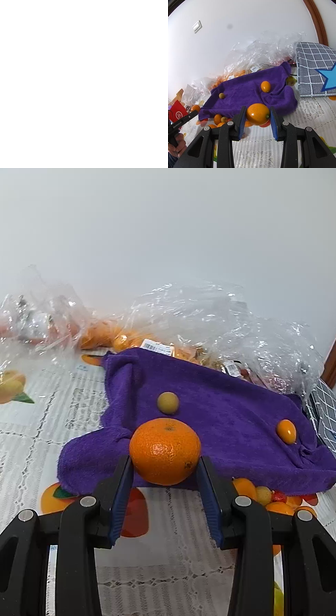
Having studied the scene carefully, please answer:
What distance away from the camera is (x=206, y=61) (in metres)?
0.559

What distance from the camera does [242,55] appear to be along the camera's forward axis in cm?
45.4

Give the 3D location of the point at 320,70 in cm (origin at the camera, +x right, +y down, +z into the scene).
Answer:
(22.5, -4.8, 18.8)

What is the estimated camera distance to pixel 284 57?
31.6 centimetres

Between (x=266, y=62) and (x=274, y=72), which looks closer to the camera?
(x=274, y=72)

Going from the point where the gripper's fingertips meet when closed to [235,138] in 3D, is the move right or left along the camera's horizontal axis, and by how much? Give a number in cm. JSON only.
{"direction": "left", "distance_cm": 2.7}

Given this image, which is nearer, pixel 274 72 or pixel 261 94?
pixel 261 94

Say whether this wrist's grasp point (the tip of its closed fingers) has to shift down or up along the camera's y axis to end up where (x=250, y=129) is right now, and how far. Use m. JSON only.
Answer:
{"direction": "down", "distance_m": 0.066}

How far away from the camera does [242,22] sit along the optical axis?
393 mm

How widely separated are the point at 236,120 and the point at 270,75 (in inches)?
10.45

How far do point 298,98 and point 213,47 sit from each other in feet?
1.966

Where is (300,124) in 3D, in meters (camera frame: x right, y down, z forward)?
(0.097, 0.082, 0.124)

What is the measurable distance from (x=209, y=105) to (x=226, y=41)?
411 millimetres

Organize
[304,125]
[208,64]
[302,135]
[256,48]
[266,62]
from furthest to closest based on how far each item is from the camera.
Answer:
1. [208,64]
2. [256,48]
3. [266,62]
4. [304,125]
5. [302,135]

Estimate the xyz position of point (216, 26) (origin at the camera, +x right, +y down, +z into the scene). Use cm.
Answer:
(-25.4, -40.5, 41.2)

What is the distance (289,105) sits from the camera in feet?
0.484

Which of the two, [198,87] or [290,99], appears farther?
[198,87]

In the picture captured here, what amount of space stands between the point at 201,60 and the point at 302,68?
696mm

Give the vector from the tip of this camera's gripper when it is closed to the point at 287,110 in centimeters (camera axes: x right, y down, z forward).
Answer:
(6.2, 1.1, 2.1)

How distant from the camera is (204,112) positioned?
0.844ft

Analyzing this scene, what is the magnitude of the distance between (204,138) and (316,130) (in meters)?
0.175

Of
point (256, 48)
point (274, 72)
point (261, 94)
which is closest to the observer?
point (261, 94)

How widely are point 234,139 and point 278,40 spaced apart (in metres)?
0.350

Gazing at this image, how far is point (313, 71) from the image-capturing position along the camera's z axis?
20.8 cm

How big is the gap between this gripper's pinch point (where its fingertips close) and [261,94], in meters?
0.128

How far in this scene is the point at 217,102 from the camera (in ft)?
1.121

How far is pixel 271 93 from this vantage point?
0.224 meters
